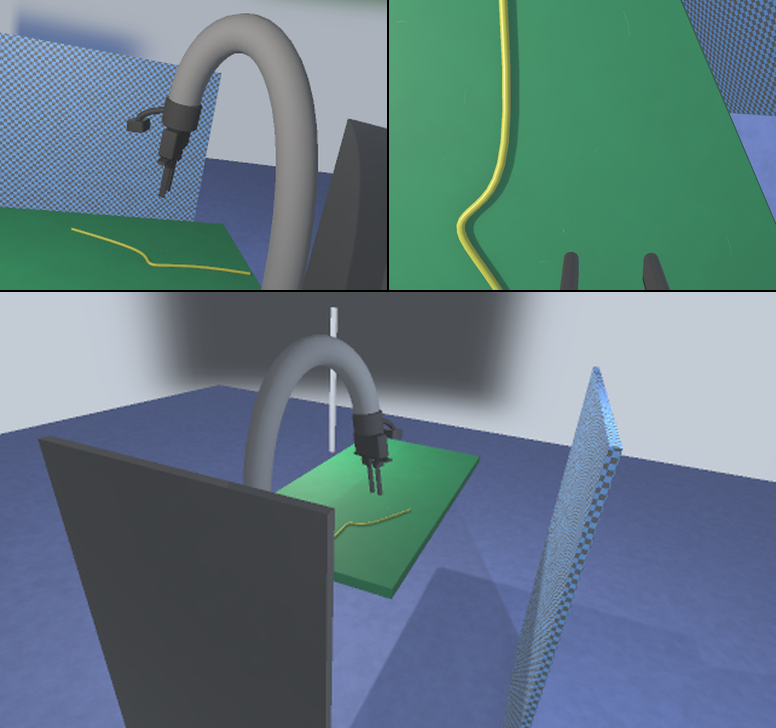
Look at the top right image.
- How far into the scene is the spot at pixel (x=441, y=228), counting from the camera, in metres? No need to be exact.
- 0.25 m
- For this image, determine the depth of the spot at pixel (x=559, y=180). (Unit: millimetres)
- 261 mm
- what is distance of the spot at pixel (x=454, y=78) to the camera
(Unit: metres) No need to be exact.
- 0.24 m
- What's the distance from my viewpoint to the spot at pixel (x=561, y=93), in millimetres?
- 252 mm
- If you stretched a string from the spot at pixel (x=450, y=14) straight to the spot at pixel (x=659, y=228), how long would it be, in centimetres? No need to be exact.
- 22 cm
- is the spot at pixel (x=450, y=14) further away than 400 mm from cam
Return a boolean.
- False
